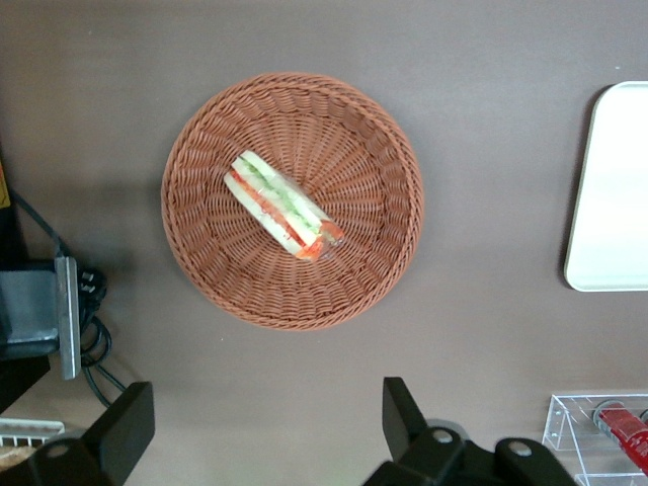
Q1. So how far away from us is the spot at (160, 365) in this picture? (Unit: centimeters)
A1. 55.5 centimeters

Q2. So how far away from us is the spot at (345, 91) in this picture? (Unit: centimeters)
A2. 41.0 centimeters

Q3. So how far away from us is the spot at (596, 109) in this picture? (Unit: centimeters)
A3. 47.6 centimeters

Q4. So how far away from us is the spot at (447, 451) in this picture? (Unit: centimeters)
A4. 9.9 centimeters

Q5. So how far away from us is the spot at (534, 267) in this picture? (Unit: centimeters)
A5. 53.3 centimeters

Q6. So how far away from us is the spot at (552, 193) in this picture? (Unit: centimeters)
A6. 50.5 centimeters

